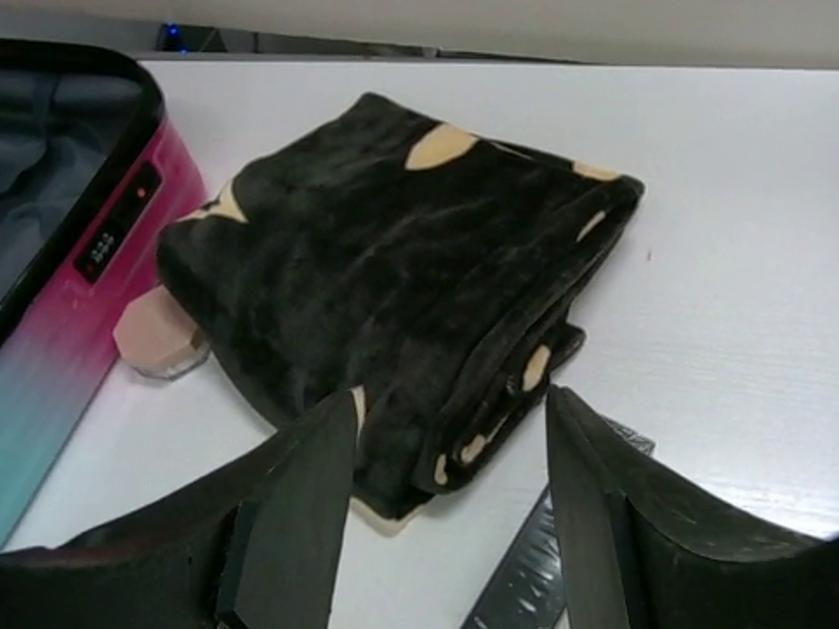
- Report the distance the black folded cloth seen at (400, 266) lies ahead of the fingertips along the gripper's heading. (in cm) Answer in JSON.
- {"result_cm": 22.1}
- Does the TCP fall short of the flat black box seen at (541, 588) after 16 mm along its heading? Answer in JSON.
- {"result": true}
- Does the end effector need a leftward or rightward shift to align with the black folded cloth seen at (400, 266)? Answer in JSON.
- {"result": "left"}
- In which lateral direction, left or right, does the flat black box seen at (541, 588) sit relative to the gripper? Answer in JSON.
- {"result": "right"}
